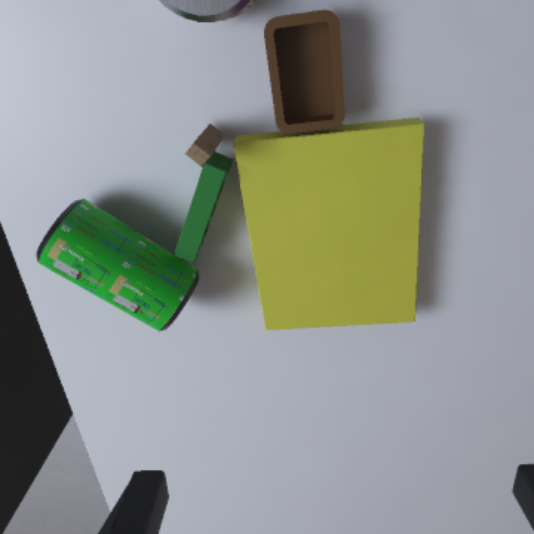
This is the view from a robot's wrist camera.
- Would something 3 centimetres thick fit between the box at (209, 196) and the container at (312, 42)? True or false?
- True
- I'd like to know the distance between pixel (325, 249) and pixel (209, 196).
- 11 centimetres
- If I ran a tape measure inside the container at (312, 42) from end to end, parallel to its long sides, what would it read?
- 6 centimetres
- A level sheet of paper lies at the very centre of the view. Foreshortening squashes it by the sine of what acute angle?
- 59°
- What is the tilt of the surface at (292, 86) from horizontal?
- 0°
